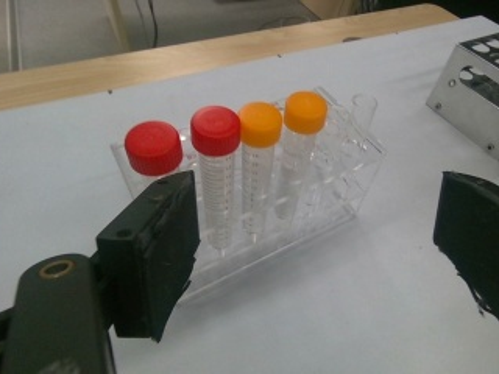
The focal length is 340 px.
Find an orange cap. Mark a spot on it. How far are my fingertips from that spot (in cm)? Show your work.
Where the fingertips would meet: pixel (312, 193), depth ≈ 11.2 cm
Orange cap: pixel (261, 116), depth ≈ 15.3 cm
Forward = object depth − fingertip depth = 15.3 − 11.2 = 4.1 cm
Right of the fingertips ≈ -1.9 cm
Down from the fingertips ≈ -3.4 cm
Distance = √(forward² + right² + down²) = √(4.1² + (-1.9)² + (-3.4)²) = 5.7 cm
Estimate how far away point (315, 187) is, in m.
0.209
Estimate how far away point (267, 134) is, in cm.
15.2
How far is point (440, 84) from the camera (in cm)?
36.3
